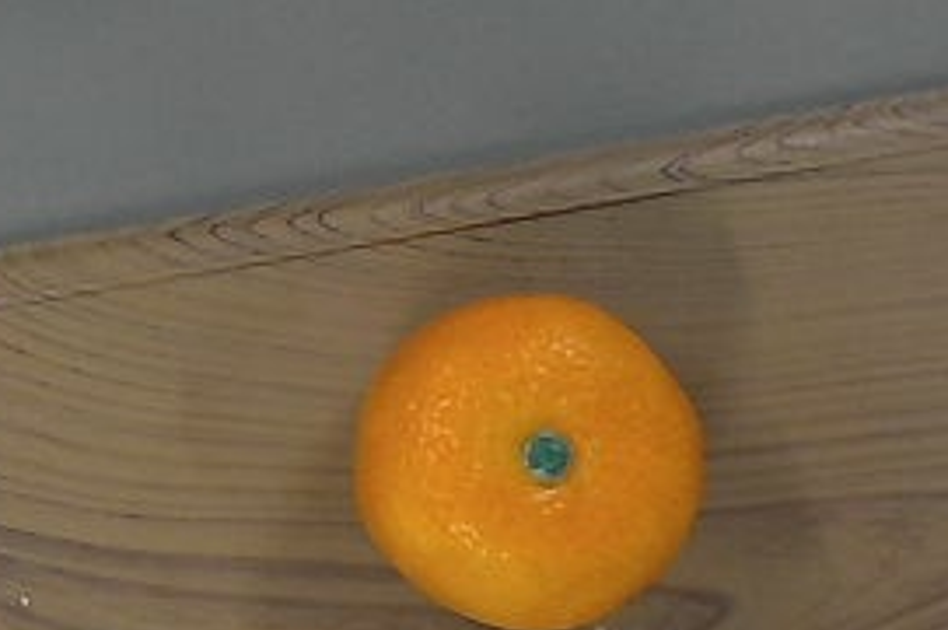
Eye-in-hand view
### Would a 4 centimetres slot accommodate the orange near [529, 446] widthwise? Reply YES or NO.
NO

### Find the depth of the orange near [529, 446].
Close to 32.0 centimetres.

